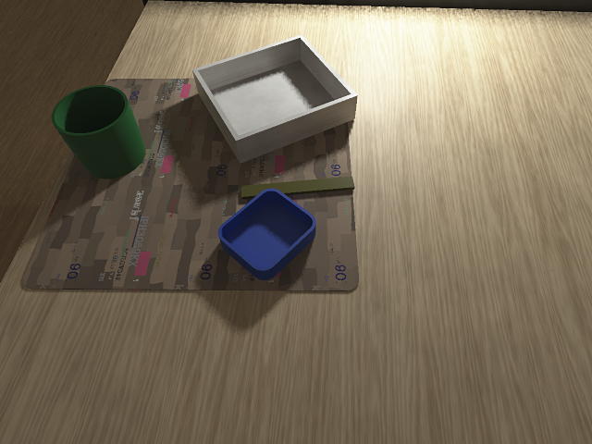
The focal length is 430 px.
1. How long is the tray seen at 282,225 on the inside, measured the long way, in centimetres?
8.8
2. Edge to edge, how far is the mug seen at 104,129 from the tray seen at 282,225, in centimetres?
16.7
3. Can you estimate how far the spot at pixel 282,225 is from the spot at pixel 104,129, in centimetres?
23.7
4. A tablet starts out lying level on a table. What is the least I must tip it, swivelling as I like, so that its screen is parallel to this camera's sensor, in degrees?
34
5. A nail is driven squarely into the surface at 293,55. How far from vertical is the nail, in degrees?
90
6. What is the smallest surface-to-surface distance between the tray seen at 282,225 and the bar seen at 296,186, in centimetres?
0.5
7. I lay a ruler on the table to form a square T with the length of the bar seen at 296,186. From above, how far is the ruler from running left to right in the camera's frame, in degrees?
86
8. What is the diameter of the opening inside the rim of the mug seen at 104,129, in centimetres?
8.4
